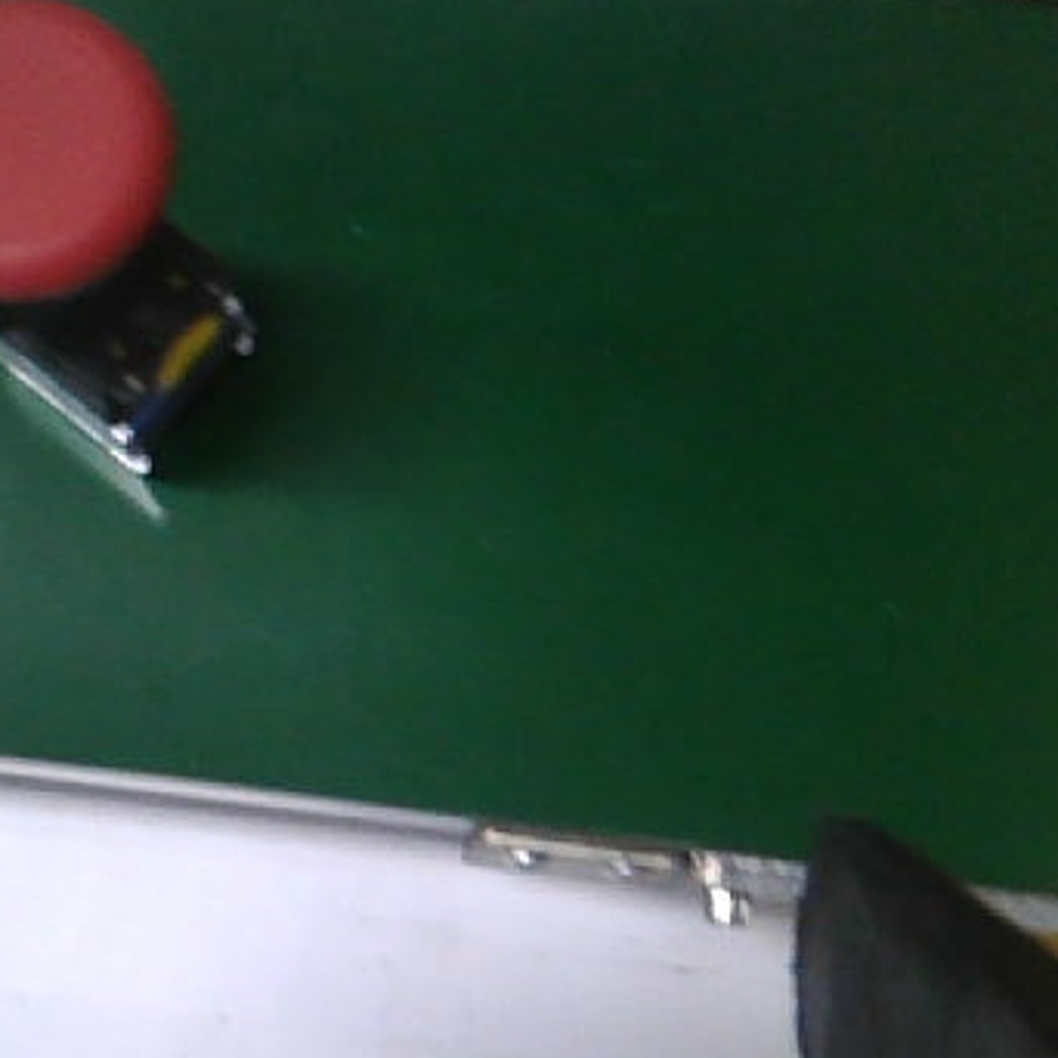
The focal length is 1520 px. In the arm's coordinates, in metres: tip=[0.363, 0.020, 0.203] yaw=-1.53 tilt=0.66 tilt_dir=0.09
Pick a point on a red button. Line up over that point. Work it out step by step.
Red button: at (17, 122)
Going straight down, the gripper lands at: (407, 990)
Error right in the image ≈ -0.042 m
Error up in the image ≈ 0.101 m
Image right, in the arm's axes = (cos(yaw), sin(yaw)) = (cos(-1.53), sin(-1.53)) = (0.041, -0.999)
Image up, in the arm's axes = (-sin(yaw), cos(yaw)) = (0.999, 0.041)
Move = error right × image right + error up × image up = -0.042 × (0.041, -0.999) + 0.101 × (0.999, 0.041) = (0.099, 0.046) m
New position = tip + move = (0.363, 0.020) + (0.099, 0.046) = (0.462, 0.066) m
Length of the move = √(0.099² + 0.046²) = 0.109 m
Lined up already (within 0.02 m)? 0.109 ≥ 0.02, so no
